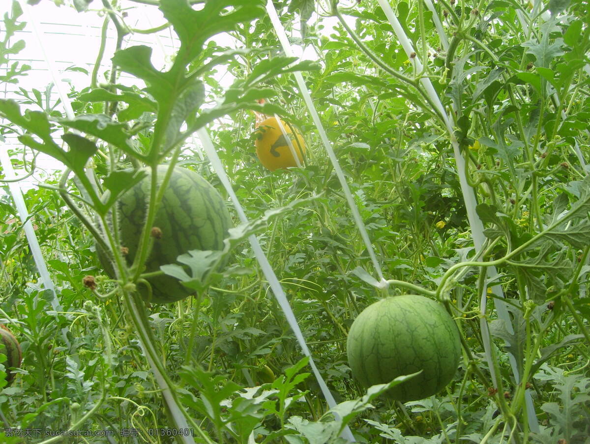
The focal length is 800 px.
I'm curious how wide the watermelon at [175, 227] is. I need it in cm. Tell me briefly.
roughly 17.6cm
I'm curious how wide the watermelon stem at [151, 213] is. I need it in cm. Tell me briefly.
roughly 0.9cm
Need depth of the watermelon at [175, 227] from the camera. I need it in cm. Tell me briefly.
Looks like 105.6cm.
